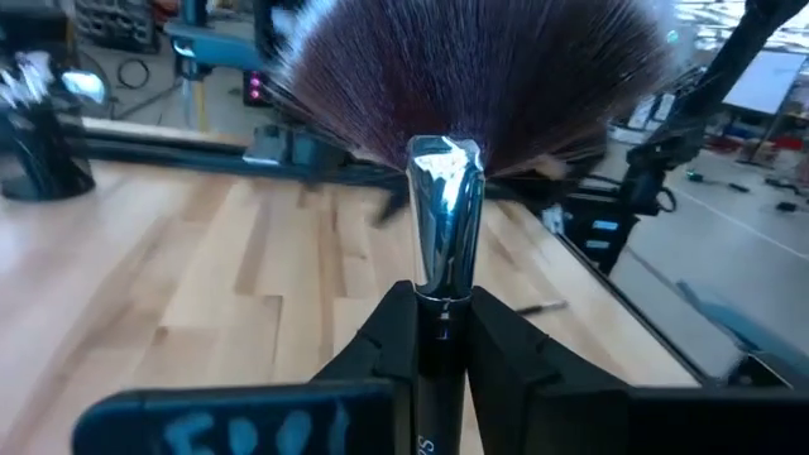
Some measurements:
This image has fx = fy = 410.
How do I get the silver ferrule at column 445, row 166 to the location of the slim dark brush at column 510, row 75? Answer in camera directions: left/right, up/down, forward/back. 13 mm right, 19 mm up, 0 mm forward
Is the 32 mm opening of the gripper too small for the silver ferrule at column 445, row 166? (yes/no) No
